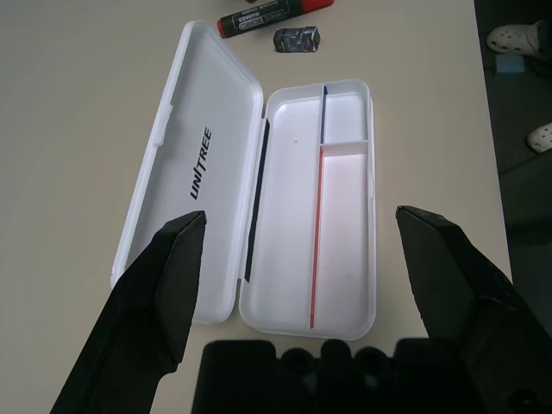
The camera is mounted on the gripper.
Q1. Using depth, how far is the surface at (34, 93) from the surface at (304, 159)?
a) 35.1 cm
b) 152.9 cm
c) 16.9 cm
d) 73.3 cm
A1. a

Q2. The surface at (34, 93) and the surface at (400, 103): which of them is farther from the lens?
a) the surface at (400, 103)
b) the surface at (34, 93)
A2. b

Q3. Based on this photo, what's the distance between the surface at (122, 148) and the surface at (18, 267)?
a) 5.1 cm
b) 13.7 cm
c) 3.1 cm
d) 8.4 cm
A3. b

